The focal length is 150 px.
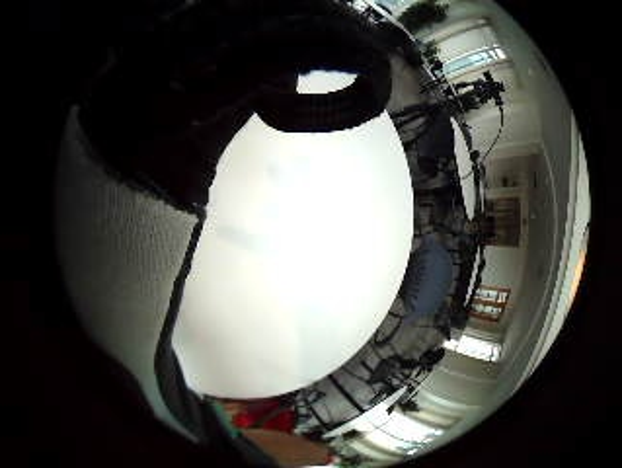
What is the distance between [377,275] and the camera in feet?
1.126

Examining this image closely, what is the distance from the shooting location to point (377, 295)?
36.9 cm

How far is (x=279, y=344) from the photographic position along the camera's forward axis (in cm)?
26.3

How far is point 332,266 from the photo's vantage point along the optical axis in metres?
0.263

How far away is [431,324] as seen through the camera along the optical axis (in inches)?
79.59

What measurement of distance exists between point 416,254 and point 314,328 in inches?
34.23

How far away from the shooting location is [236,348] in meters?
0.204

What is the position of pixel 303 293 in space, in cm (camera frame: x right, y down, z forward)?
(-1.4, 10.5, 24.9)

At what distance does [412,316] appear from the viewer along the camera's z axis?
76.1cm

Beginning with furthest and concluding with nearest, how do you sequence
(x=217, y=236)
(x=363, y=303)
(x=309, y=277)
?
1. (x=363, y=303)
2. (x=309, y=277)
3. (x=217, y=236)

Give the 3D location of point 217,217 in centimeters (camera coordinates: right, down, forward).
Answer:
(-11.2, -1.8, 15.7)

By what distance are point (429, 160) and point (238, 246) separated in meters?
1.554

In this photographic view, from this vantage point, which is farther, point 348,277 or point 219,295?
point 348,277

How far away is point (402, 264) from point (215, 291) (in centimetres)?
47.7

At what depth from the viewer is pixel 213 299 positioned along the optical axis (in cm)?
18.4

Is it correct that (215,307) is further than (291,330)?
No

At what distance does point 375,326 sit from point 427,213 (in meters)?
1.252

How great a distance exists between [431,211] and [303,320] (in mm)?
1504

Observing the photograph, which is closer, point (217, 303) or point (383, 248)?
point (217, 303)

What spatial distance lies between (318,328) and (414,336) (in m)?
3.419

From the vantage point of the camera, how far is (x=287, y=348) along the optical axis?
26.9 centimetres

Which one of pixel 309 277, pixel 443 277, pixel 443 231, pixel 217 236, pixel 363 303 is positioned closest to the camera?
pixel 217 236

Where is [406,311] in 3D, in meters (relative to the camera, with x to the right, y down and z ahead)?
(0.621, 0.518, 0.791)
